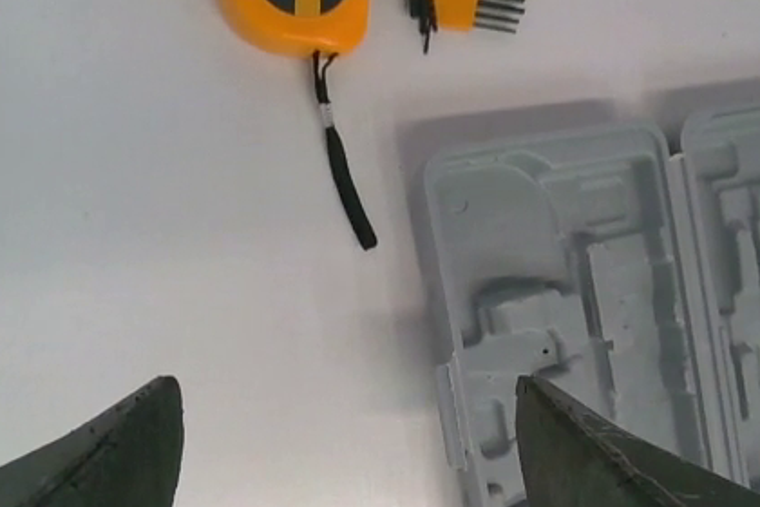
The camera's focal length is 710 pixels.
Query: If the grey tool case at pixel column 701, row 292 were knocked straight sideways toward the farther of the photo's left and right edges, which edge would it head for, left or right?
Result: Left
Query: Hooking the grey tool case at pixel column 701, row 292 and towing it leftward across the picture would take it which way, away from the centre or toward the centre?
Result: Toward the centre
